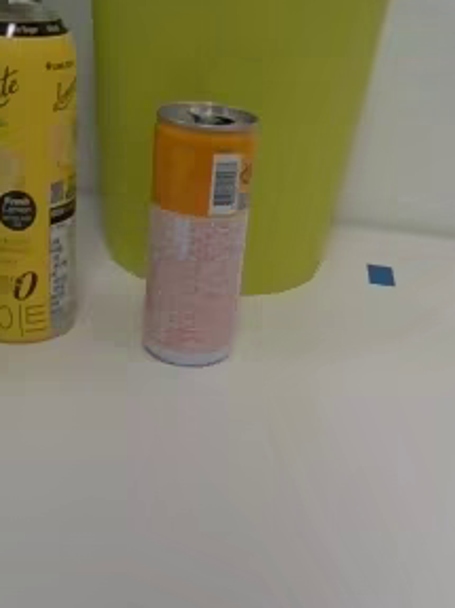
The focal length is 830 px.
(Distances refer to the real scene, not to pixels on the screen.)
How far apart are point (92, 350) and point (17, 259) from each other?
0.07 m

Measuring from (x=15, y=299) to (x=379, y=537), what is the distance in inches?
9.20

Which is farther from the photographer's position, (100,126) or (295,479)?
(100,126)

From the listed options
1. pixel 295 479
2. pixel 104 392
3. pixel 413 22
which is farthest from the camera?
pixel 413 22

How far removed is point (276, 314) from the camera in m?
0.55

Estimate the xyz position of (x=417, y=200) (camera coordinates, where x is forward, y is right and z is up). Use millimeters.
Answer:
(708, 159, 85)

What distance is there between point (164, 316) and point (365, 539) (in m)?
0.17

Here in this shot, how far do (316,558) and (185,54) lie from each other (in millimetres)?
297

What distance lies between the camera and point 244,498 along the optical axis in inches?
14.44

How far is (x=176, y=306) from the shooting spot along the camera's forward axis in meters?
0.45

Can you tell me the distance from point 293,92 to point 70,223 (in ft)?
0.50

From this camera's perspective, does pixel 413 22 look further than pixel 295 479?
Yes

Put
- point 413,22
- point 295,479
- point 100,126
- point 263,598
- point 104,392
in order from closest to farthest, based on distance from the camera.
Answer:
point 263,598 < point 295,479 < point 104,392 < point 100,126 < point 413,22

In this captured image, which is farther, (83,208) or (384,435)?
(83,208)

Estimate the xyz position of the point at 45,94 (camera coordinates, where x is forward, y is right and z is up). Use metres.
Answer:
(0.421, -0.089, 0.102)

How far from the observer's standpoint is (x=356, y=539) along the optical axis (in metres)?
0.35

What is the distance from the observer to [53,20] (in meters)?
0.43

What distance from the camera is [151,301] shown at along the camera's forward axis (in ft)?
1.51

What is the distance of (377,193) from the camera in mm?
707

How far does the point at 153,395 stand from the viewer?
438 mm

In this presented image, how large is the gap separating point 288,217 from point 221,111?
122 mm

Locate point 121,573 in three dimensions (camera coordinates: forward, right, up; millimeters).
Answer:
(316, -41, -105)

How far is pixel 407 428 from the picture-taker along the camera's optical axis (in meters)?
0.43
